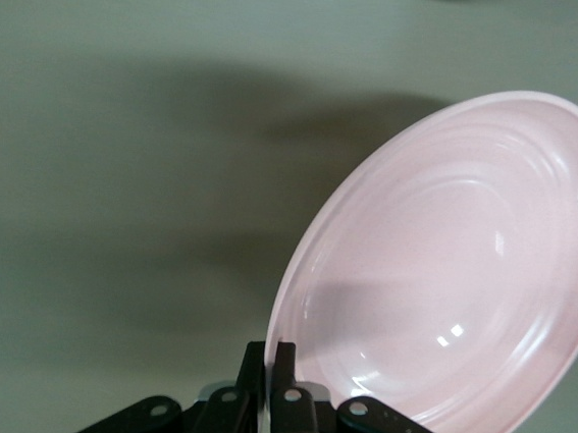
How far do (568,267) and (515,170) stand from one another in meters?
0.063

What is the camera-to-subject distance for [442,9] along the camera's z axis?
23.2cm

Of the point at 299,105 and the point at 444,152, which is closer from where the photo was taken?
the point at 444,152

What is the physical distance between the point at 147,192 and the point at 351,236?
0.577ft

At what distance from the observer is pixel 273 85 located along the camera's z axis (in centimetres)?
24.5

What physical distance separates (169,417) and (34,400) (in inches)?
12.84

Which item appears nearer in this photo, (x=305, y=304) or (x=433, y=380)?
(x=305, y=304)

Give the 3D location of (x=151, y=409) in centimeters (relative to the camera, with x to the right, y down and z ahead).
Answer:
(-3.8, 5.3, 10.9)

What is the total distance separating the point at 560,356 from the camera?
0.193 meters

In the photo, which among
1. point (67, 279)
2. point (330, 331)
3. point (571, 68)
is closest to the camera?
point (330, 331)

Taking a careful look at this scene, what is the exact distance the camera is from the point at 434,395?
19.3cm

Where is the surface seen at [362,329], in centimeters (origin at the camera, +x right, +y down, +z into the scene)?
(3.1, 4.8, 16.7)

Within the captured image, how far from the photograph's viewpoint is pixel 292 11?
22.9cm

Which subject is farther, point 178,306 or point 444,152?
point 178,306

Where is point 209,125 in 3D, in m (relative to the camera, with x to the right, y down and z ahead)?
(-0.051, -0.058, 0.254)

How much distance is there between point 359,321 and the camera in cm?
16.5

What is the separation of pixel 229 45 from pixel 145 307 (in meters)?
0.204

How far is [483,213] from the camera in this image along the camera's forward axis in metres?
0.155

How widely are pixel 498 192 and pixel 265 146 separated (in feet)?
0.496

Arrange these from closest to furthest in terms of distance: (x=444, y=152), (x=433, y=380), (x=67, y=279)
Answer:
(x=444, y=152)
(x=433, y=380)
(x=67, y=279)

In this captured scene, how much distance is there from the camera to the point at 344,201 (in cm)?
12.5

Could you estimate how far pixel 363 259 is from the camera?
0.152 meters

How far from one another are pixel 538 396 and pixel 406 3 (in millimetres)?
227
